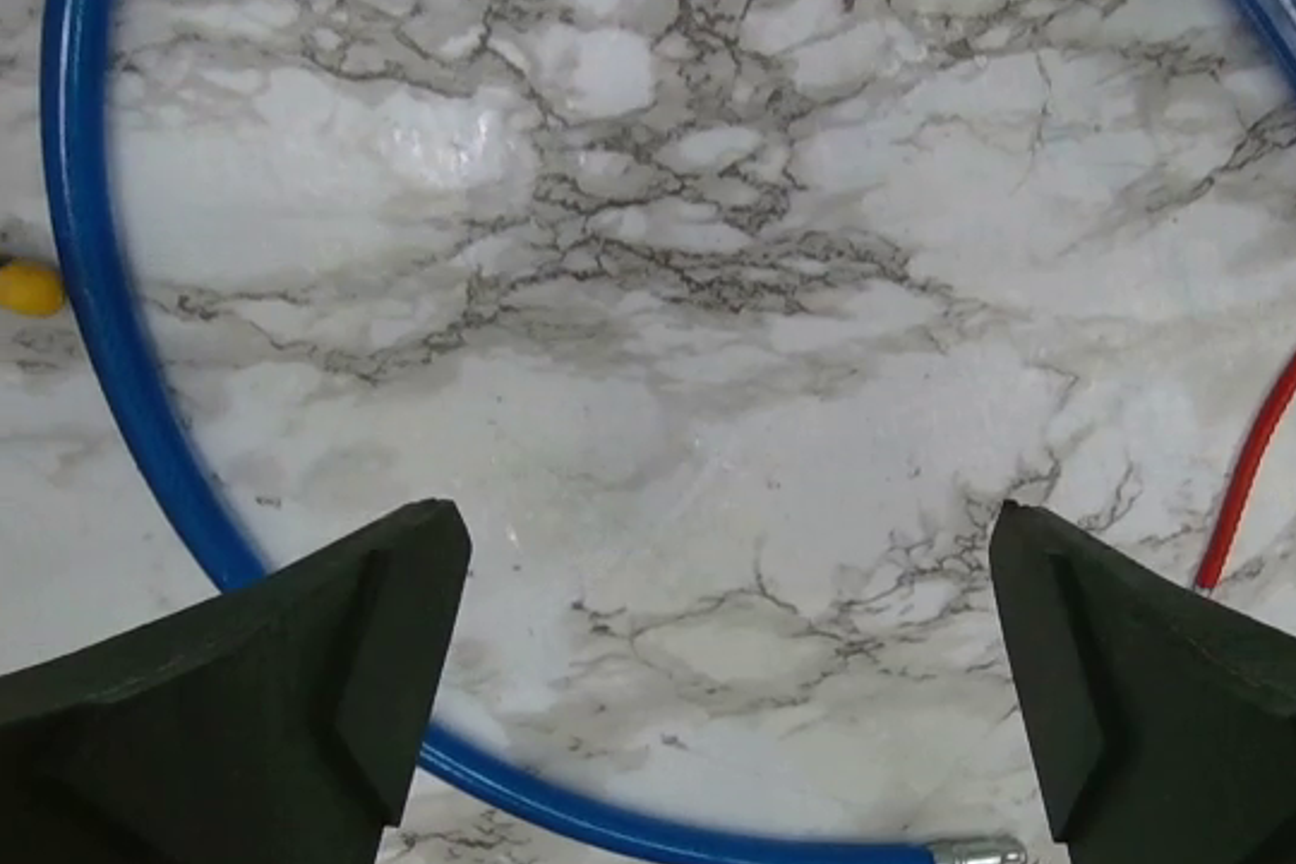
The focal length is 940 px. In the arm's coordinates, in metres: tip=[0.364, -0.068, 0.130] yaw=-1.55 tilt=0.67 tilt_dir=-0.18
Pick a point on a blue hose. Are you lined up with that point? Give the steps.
Blue hose: at (634, 829)
Going straight down, the gripper lands at: (679, 388)
Offset right in the picture: about -0.018 m
Offset up in the picture: about -0.140 m
Picture right, in the arm's axes = (cos(yaw), sin(yaw)) = (cos(-1.55), sin(-1.55)) = (0.021, -1.000)
Picture up, in the arm's axes = (-sin(yaw), cos(yaw)) = (1.000, 0.021)
Move = offset right * picture right + offset up * picture up = -0.018 * (0.021, -1.000) + (-0.140) * (1.000, 0.021) = (-0.140, 0.015) m
Goal = tip + move = (0.364, -0.068) + (-0.140, 0.015) = (0.224, -0.053) m
Length of the move = sqrt((-0.140)^2 + 0.015^2) = 0.141 m
Lined up (within 0.02 m)? 0.141 >= 0.02, so no
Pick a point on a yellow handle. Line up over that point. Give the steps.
Yellow handle: at (27, 289)
Going straight down, the gripper lands at: (679, 388)
Offset right in the picture: about -0.151 m
Offset up in the picture: about 0.032 m
Picture right, in the arm's axes = (cos(yaw), sin(yaw)) = (cos(-1.55), sin(-1.55)) = (0.021, -1.000)
Picture up, in the arm's axes = (-sin(yaw), cos(yaw)) = (1.000, 0.021)
Move = offset right * picture right + offset up * picture up = -0.151 * (0.021, -1.000) + 0.032 * (1.000, 0.021) = (0.029, 0.152) m
Goal = tip + move = (0.364, -0.068) + (0.029, 0.152) = (0.393, 0.084) m
Length of the move = sqrt(0.029^2 + 0.152^2) = 0.155 m
Lined up before moving (within 0.02 m)? 0.155 >= 0.02, so no
